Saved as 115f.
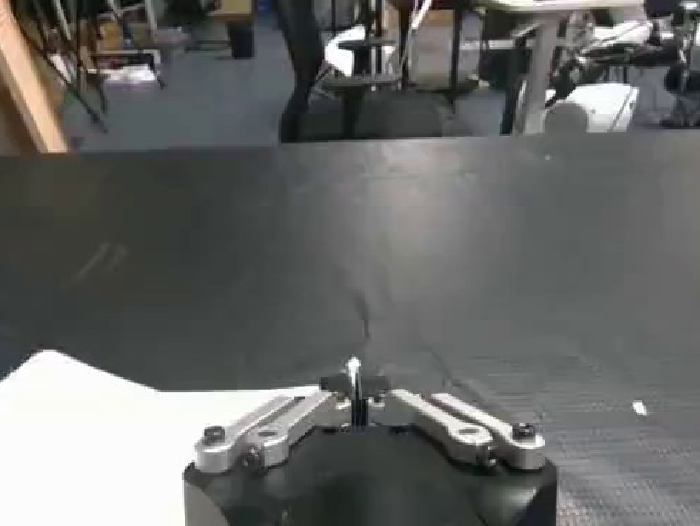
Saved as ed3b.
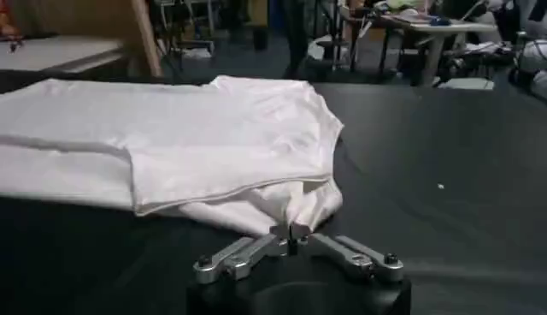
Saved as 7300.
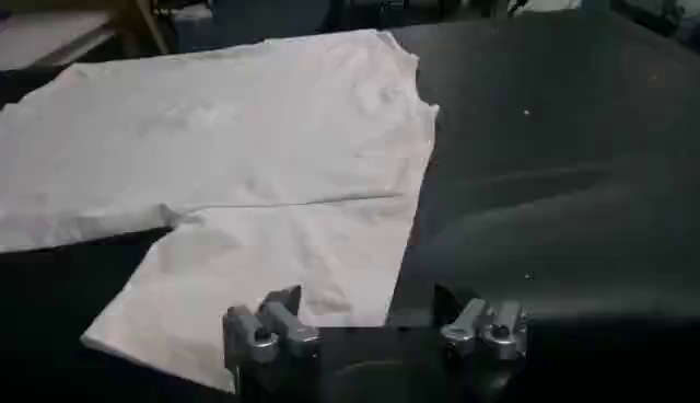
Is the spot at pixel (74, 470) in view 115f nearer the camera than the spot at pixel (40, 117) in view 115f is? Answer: yep
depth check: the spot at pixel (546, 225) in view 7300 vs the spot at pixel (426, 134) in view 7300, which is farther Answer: the spot at pixel (426, 134) in view 7300
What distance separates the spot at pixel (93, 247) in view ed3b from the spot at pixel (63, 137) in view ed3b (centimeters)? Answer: 21.3 cm
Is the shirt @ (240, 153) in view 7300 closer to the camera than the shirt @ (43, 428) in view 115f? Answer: nope
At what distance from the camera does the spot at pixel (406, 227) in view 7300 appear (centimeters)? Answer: 27.4 cm
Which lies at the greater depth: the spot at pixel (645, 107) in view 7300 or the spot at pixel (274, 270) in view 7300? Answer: the spot at pixel (645, 107) in view 7300
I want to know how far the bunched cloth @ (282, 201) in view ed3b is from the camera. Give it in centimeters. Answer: 22.9 cm
